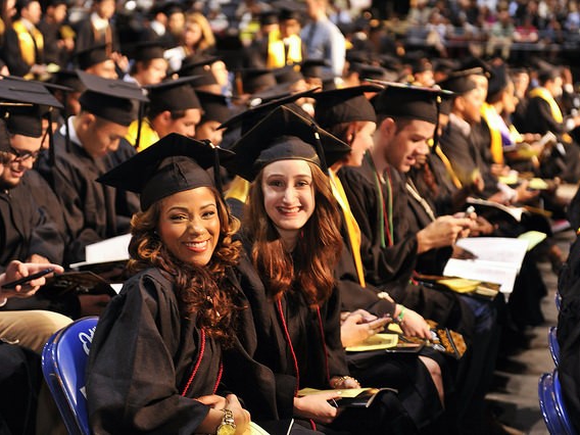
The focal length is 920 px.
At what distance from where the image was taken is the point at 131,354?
2466mm

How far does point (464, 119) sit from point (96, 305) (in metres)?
4.81

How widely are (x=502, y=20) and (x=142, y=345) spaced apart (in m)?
21.5

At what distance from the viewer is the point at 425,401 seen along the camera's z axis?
3.77 m

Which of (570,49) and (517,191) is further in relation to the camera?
(570,49)

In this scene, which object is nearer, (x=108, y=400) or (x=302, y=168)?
(x=108, y=400)

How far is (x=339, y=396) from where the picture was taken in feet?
10.1

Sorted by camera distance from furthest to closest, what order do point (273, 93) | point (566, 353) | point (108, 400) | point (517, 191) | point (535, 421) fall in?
point (517, 191), point (273, 93), point (535, 421), point (566, 353), point (108, 400)

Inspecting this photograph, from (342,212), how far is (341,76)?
5931 mm

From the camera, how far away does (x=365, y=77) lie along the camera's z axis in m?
8.36

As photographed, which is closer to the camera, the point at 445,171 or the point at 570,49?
the point at 445,171

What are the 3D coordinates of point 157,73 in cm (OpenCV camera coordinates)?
(-114, -124, 791)

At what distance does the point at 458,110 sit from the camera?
305 inches

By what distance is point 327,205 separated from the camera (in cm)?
333

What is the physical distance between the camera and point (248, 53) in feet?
41.0

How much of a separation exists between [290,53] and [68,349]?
9.28 meters

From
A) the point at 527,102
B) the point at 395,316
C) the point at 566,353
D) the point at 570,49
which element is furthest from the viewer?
the point at 570,49

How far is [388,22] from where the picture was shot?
22.5 metres

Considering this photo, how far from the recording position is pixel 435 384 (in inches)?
152

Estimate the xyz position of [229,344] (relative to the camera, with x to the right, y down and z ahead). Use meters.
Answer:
(-0.19, 0.40, 2.88)

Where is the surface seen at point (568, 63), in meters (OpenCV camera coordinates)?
(6.44, -3.56, 21.28)

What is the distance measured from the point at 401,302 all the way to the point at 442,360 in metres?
0.55

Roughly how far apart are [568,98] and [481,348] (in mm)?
11677
